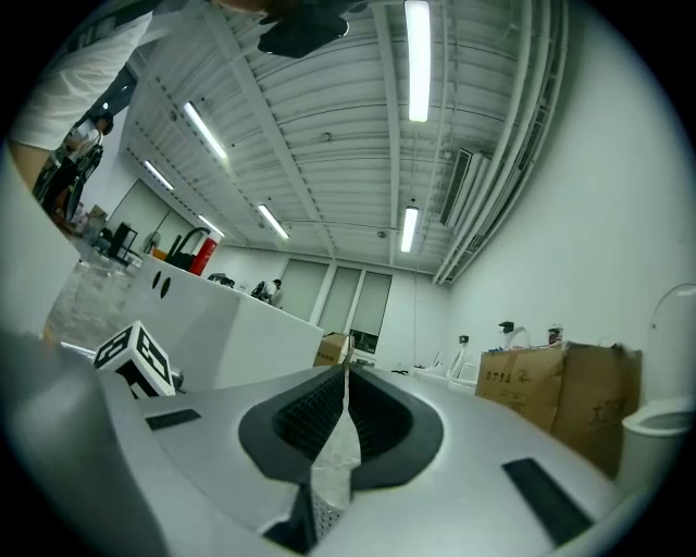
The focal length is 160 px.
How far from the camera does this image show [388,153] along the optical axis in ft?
6.262

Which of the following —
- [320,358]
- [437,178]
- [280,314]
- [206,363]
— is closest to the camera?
[206,363]

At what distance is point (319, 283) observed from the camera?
460.5cm

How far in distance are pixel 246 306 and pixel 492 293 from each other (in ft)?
9.259

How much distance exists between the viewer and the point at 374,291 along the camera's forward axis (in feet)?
13.943

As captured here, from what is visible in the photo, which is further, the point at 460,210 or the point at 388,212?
the point at 388,212

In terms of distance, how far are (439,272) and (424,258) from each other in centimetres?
52.4

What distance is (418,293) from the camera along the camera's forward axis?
3.910 metres

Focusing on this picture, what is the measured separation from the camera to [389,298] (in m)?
4.036

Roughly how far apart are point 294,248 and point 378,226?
2.851m

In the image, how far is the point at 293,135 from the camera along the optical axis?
6.290 ft

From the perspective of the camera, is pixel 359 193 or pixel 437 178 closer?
pixel 437 178

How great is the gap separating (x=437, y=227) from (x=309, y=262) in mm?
3638

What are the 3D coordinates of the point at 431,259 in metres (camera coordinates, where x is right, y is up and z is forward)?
(1.958, 0.540, 3.688)

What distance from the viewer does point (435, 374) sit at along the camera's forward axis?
2.333m

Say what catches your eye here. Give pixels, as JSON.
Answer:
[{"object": "mat", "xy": [332, 457]}]

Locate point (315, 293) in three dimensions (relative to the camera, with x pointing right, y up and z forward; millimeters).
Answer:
(-936, -314, 4509)

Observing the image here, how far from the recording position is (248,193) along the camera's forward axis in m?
3.277
